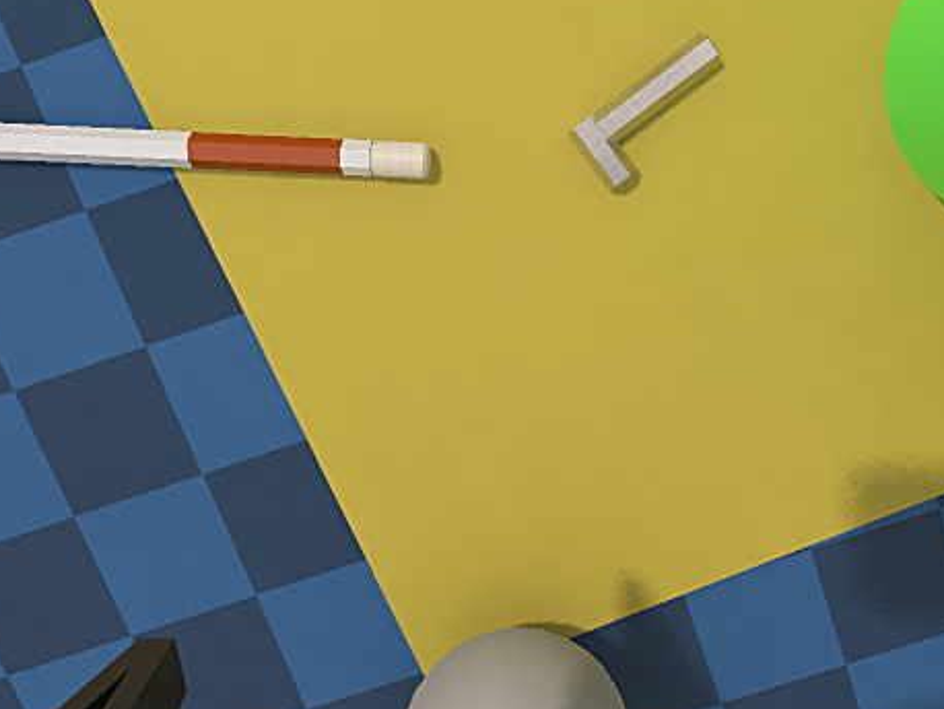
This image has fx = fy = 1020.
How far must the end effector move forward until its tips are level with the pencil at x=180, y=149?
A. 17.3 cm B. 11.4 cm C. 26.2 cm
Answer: A
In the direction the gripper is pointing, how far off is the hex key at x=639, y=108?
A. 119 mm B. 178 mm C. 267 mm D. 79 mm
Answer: B
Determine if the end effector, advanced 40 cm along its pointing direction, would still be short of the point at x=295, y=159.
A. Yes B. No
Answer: B
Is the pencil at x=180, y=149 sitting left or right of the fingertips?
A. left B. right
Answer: A
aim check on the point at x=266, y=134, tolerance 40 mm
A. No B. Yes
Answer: A
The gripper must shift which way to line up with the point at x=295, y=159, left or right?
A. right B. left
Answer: B
